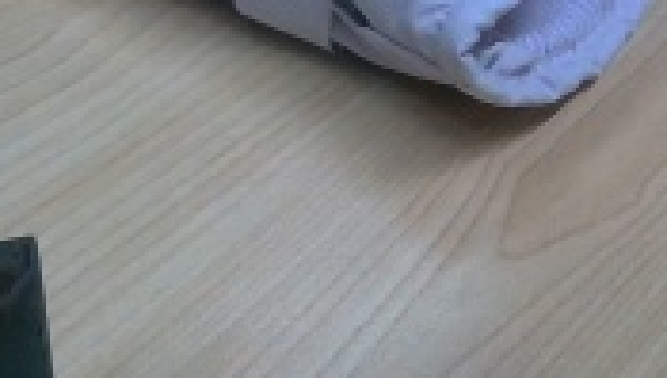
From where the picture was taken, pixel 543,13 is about 19.0 centimetres away.
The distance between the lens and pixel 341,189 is 17.4 centimetres.
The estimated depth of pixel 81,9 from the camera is 22.5 centimetres.
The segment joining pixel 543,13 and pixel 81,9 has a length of 12.0 centimetres.
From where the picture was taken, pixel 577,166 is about 17.8 centimetres away.
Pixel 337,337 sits 14.6 centimetres from the camera.
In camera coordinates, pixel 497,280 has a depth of 15.5 centimetres.
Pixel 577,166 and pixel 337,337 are 6.9 centimetres apart.
